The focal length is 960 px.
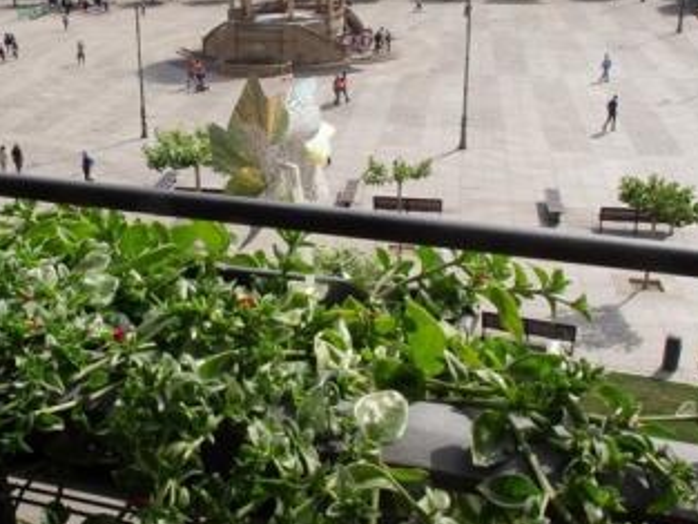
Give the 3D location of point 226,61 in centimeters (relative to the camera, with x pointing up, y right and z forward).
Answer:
(991, -606, 4661)

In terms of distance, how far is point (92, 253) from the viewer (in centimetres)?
196

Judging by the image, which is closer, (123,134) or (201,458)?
(201,458)

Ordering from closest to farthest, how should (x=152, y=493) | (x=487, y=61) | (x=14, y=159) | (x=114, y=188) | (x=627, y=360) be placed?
(x=152, y=493)
(x=114, y=188)
(x=627, y=360)
(x=14, y=159)
(x=487, y=61)

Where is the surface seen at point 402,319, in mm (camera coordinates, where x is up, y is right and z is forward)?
(-108, 96, 1847)

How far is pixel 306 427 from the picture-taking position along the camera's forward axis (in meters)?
1.53

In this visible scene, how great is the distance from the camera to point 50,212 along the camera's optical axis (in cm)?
226

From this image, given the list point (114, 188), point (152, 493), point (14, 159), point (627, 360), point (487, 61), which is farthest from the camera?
point (487, 61)

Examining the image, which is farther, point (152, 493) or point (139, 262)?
point (139, 262)

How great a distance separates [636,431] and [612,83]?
4151 cm

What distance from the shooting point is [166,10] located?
6415 centimetres

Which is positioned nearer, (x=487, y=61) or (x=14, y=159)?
(x=14, y=159)

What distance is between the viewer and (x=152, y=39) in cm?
5299

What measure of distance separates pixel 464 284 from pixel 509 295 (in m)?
0.11

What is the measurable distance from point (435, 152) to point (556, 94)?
9.57m

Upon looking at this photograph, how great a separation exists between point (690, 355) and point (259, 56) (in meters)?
32.0

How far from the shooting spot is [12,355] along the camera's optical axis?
1.66 m

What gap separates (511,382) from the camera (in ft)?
5.30

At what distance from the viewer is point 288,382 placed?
1.58 meters

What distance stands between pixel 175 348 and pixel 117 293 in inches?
10.8

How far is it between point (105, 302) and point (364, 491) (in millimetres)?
621

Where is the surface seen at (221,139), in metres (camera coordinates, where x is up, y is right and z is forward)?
(1.51, -1.56, 11.62)

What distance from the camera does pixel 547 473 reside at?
1.53 m
